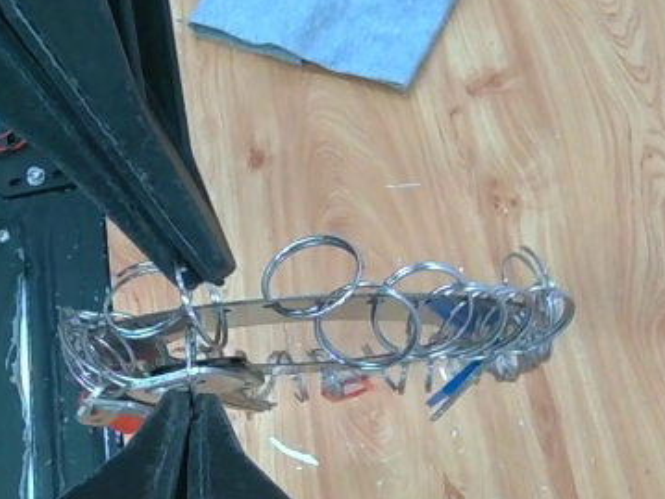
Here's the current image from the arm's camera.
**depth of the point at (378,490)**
~0.441 m

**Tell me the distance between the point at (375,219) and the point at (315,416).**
~0.140 m

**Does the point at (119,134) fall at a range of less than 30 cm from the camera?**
yes

